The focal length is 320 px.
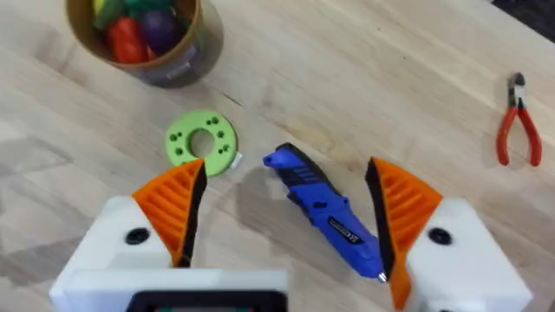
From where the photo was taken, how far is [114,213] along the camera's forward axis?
0.429ft

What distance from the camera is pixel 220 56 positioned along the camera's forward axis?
434 millimetres

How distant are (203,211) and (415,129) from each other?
1.026 ft

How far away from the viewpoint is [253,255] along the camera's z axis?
42.2 centimetres

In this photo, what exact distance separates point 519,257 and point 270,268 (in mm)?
347

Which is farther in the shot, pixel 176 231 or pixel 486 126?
pixel 486 126

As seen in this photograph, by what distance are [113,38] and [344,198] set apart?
33.6 centimetres

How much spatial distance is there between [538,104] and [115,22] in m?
0.574

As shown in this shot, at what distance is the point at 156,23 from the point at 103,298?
31.0cm

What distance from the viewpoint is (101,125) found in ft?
1.382

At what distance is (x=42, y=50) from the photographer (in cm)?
42.2

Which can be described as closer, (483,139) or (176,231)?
(176,231)

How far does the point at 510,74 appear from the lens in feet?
1.499

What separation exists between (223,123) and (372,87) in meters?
0.212

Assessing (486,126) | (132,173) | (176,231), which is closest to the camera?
(176,231)

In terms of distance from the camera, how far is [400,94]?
44.6 centimetres

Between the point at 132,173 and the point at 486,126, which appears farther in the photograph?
the point at 486,126

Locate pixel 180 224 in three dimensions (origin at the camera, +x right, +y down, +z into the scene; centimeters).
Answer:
(-4.2, 3.1, 13.3)

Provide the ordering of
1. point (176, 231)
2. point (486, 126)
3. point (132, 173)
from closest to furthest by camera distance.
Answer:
point (176, 231) → point (132, 173) → point (486, 126)

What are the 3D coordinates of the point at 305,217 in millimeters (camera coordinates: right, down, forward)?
(32, 90, 424)

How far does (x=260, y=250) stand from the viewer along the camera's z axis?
0.423 m

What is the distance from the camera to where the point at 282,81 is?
0.437 meters

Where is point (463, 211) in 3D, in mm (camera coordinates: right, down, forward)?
(76, 25, 131)
